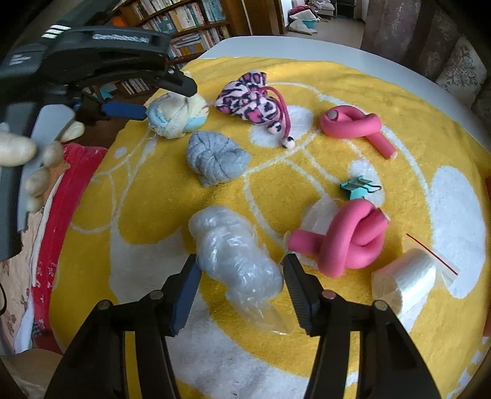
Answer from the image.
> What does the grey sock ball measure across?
~4.2 cm.
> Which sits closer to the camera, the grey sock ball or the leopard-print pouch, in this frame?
The grey sock ball.
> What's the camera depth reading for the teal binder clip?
~12.5 cm.
